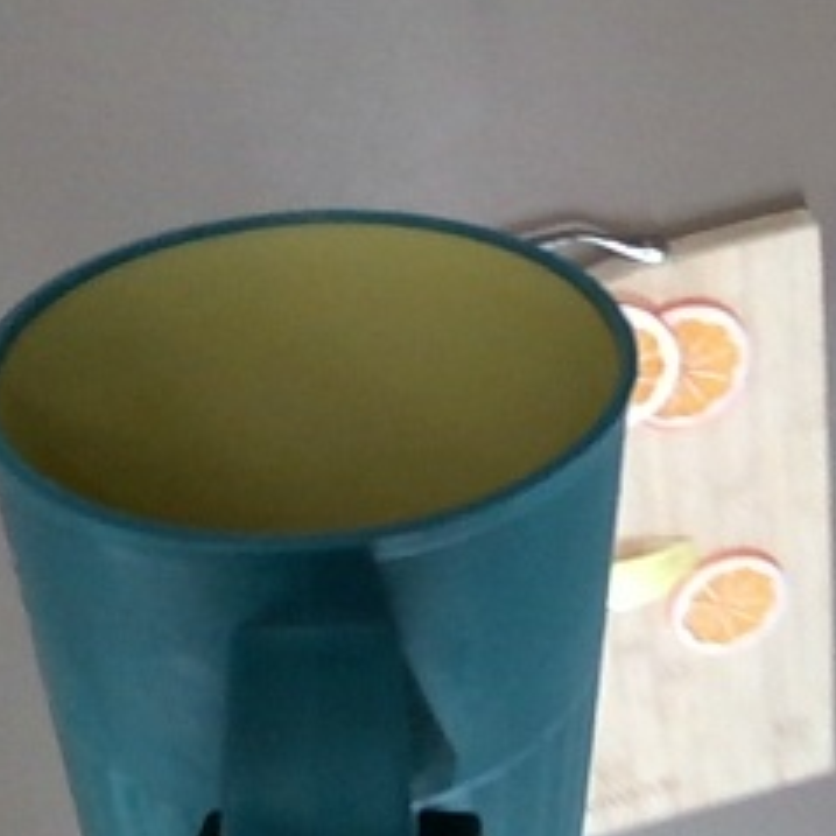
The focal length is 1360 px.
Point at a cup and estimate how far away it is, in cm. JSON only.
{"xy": [309, 449], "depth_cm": 19.9}
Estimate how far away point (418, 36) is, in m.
0.48
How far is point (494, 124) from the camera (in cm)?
50.7
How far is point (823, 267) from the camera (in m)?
0.57
